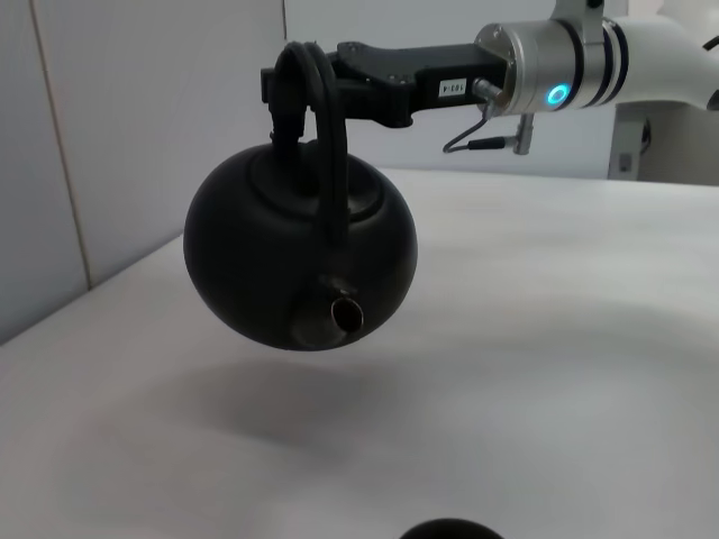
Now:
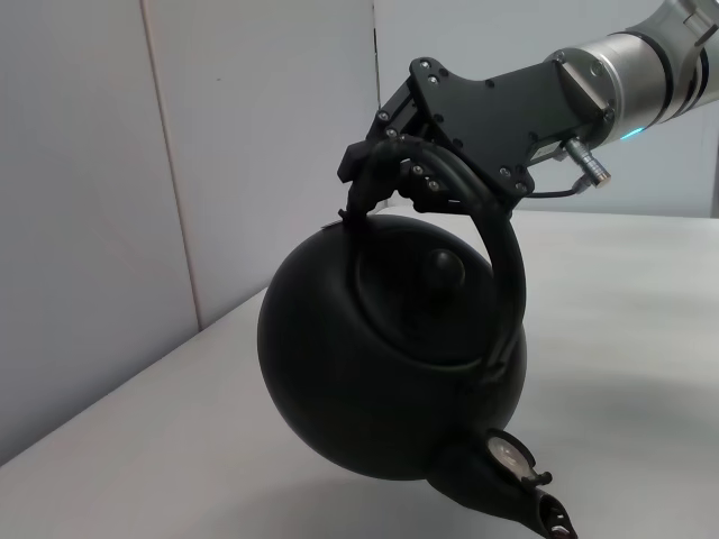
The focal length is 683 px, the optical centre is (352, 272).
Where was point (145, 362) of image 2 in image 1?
[27, 324]
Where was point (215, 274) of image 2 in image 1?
[106, 231]
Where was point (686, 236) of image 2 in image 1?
[584, 196]
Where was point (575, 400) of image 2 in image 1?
[471, 353]
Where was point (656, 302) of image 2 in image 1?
[553, 259]
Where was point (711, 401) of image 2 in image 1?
[599, 352]
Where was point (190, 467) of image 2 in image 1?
[72, 432]
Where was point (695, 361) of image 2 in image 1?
[586, 314]
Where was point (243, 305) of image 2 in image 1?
[139, 265]
